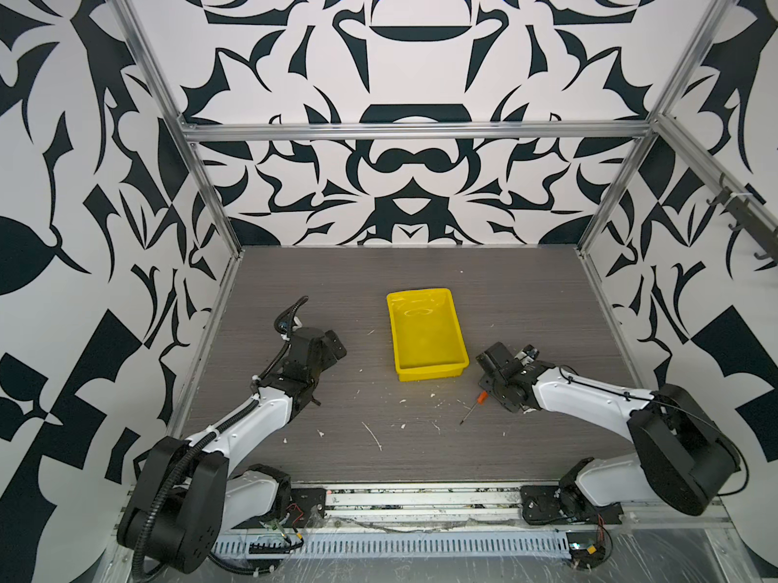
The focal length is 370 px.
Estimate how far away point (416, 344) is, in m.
1.04
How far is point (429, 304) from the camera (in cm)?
106.9
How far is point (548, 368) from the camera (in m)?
0.65
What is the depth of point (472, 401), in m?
0.90
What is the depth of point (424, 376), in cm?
92.2
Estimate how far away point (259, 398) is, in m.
0.58
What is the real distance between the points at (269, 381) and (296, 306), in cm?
13.8
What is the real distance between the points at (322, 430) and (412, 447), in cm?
21.0
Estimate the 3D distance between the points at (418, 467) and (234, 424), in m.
0.46
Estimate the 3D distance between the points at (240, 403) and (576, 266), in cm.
109.3
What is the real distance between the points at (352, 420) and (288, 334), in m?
0.31
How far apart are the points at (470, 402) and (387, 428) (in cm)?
21.1
